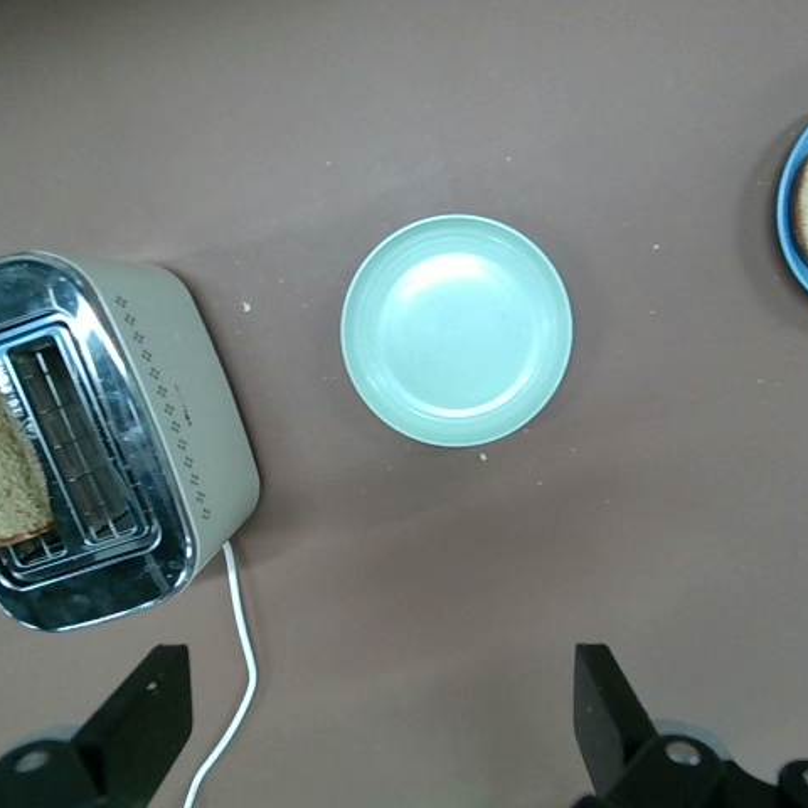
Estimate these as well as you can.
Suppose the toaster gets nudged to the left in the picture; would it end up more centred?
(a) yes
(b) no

b

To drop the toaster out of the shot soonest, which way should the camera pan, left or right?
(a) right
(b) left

a

